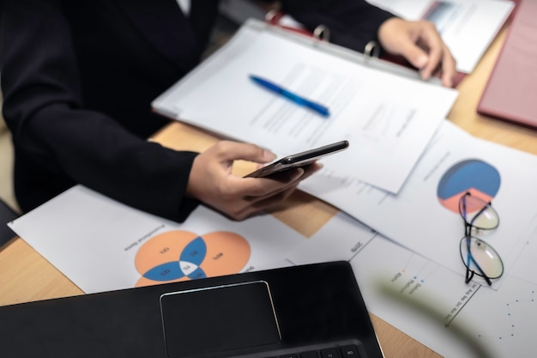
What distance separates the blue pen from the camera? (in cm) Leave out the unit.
105
